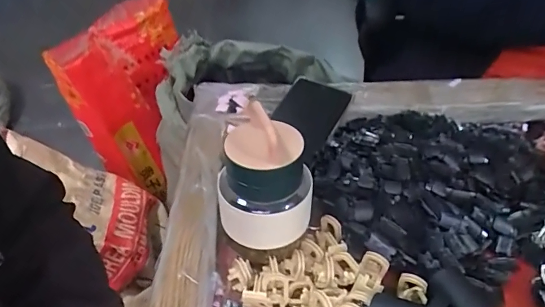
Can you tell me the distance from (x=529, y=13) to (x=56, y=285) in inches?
21.80

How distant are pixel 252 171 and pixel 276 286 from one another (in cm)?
10.3

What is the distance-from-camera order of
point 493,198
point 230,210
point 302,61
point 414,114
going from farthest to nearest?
point 302,61
point 414,114
point 493,198
point 230,210

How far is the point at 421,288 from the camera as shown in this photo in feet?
1.018

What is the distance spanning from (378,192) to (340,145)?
76 mm

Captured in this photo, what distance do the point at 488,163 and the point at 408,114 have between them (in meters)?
0.104

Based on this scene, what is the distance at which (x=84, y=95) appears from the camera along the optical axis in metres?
0.820

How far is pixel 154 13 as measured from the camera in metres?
0.999

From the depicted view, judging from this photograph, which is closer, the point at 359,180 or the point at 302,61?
the point at 359,180

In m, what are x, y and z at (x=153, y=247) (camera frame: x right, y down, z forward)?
(-0.266, 0.211, 0.922)

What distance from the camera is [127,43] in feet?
3.272

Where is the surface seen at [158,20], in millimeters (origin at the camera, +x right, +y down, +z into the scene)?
(-277, -325, 1000)

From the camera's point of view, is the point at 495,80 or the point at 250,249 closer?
the point at 250,249

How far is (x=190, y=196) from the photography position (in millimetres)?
398

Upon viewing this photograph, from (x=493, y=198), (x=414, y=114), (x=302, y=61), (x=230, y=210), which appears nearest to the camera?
(x=230, y=210)

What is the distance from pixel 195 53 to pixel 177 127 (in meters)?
0.248

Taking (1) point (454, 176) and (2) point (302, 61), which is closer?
(1) point (454, 176)

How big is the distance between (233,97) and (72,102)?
48.2 centimetres

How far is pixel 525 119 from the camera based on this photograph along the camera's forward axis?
0.486 metres

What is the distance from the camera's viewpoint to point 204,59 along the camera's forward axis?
94.9 cm

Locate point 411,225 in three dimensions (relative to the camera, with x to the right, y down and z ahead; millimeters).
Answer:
(121, 63, 358)

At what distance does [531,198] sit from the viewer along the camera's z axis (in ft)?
1.243

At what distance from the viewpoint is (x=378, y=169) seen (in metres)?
0.398
